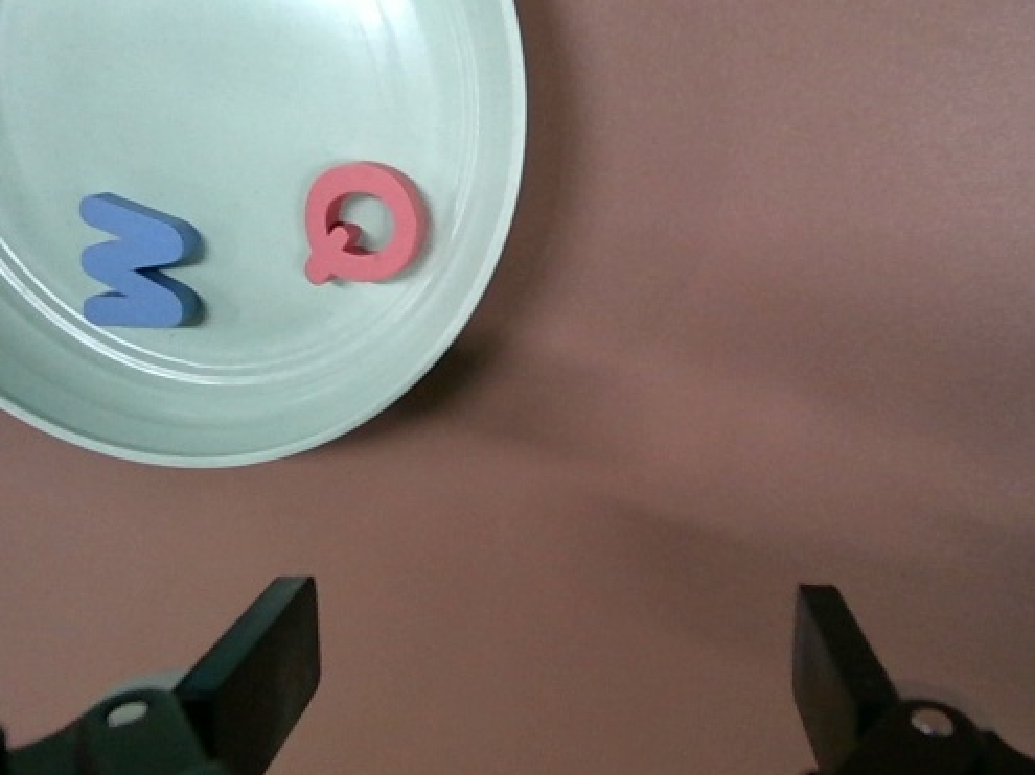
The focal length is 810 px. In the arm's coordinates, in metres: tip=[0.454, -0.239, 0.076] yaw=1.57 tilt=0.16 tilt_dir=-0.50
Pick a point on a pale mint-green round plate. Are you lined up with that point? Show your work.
Pale mint-green round plate: pixel (479, 36)
Spot straight below the gripper: (595, 460)
Offset right in the image ≈ -0.025 m
Offset up in the image ≈ 0.122 m
Image right, in the arm's axes = (cos(yaw), sin(yaw)) = (cos(1.57), sin(1.57)) = (0.001, 1.000)
Image up, in the arm's axes = (-sin(yaw), cos(yaw)) = (-1.000, 0.001)
Move = offset right × image right + offset up × image up = -0.025 × (0.001, 1.000) + 0.122 × (-1.000, 0.001) = (-0.122, -0.025) m
New position = tip + move = (0.454, -0.239) + (-0.122, -0.025) = (0.332, -0.264) m
Distance to move = √((-0.122)² + (-0.025)²) = 0.125 m
Lined up (within 0.02 m)? 0.125 ≥ 0.02, so no
